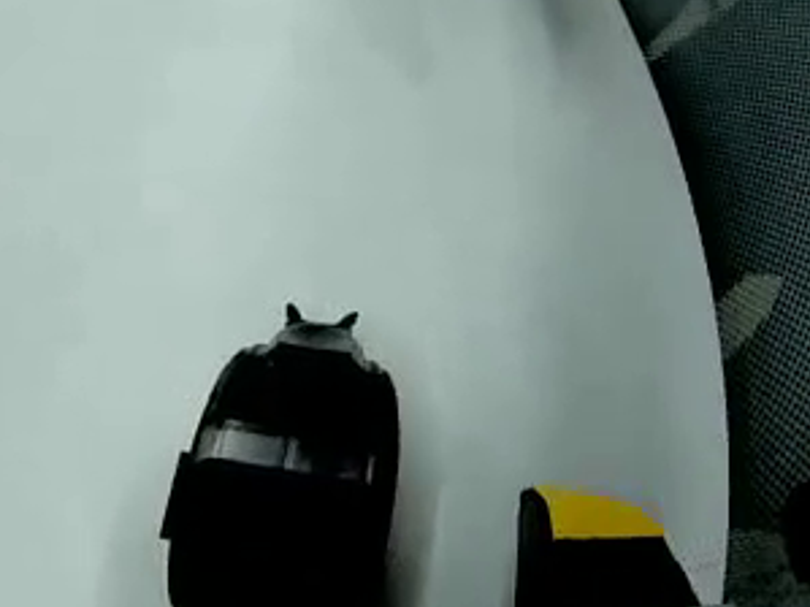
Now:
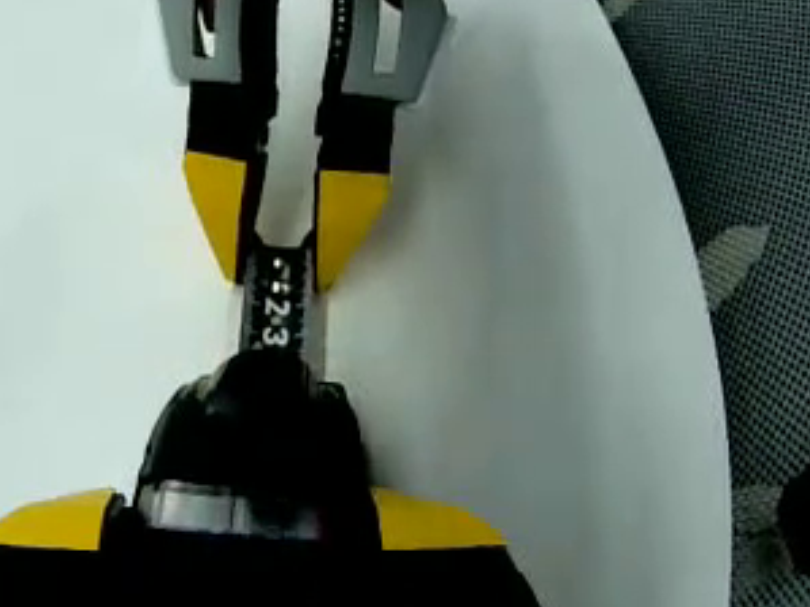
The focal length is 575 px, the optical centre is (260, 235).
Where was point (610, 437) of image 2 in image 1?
[619, 445]
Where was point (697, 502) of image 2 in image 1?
[695, 517]
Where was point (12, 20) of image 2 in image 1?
[91, 13]
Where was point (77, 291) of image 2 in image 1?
[140, 264]
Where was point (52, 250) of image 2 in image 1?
[120, 225]
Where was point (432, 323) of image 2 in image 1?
[464, 323]
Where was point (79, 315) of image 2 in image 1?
[141, 286]
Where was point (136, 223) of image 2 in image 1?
[201, 208]
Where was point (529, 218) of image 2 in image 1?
[560, 238]
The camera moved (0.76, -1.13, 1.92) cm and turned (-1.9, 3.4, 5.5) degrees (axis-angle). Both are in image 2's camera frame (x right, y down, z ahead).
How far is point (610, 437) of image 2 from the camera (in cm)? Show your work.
In image 1: (619, 445)
Lens distortion: too large to triangulate
Estimated depth ≈ 16.9 cm
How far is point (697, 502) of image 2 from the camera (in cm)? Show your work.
In image 1: (695, 517)
Lens distortion: too large to triangulate
Estimated depth ≈ 15.1 cm
